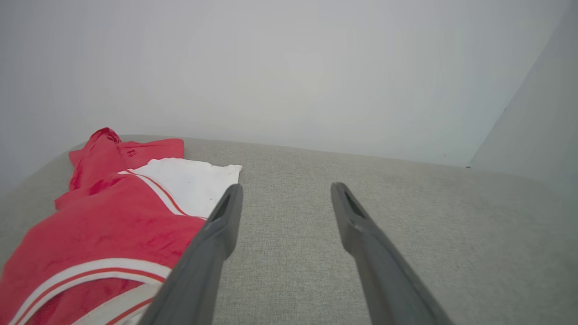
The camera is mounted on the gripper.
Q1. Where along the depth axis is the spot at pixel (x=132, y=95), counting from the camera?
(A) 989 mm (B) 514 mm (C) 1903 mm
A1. (B) 514 mm

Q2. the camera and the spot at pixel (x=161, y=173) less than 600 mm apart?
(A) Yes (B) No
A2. (A) Yes

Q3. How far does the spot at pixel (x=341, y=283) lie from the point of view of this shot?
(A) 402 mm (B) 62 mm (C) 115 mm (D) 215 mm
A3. (D) 215 mm

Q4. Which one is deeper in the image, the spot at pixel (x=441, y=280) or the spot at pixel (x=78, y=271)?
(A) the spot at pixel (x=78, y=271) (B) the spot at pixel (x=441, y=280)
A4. (B) the spot at pixel (x=441, y=280)

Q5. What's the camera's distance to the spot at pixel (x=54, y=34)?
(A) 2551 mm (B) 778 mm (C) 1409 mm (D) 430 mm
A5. (D) 430 mm

